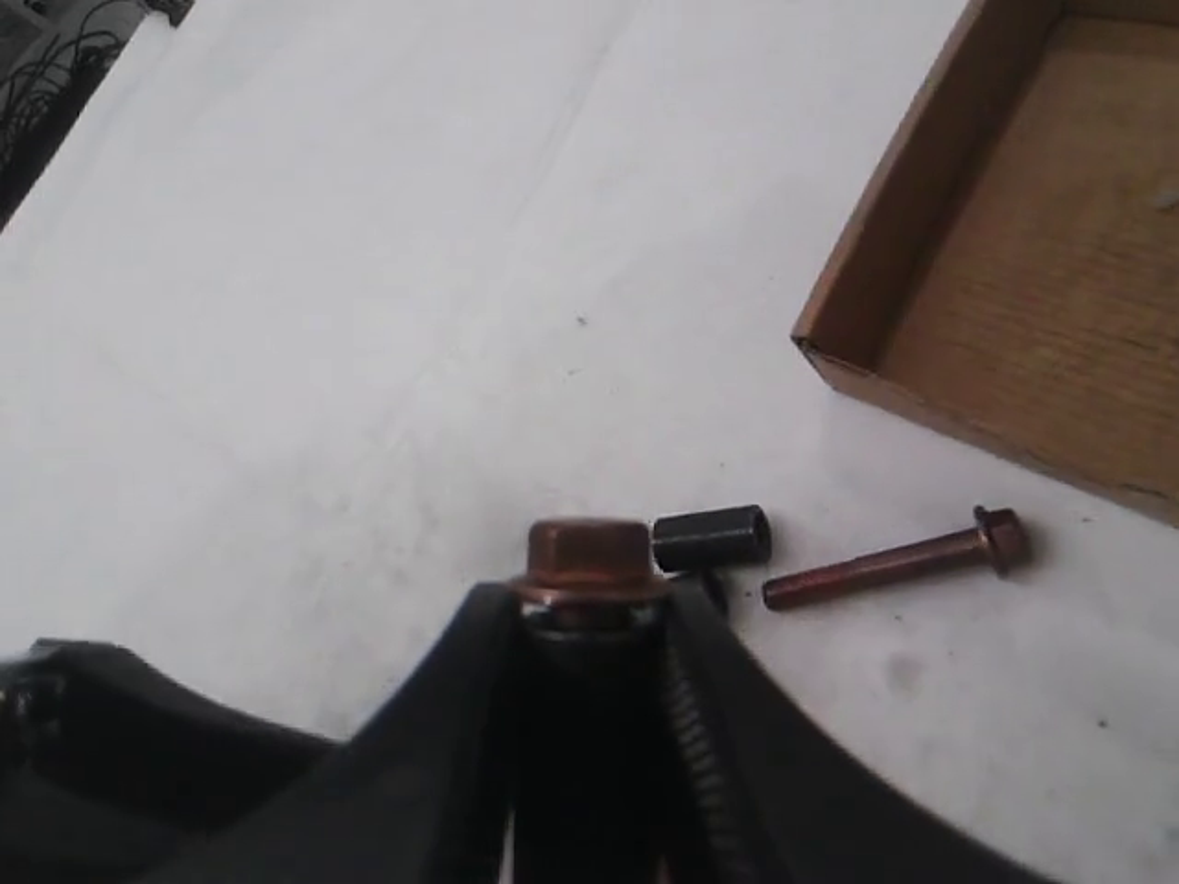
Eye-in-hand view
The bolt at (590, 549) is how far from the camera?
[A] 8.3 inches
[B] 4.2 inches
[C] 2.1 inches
[B]
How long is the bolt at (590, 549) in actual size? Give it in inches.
0.6 inches
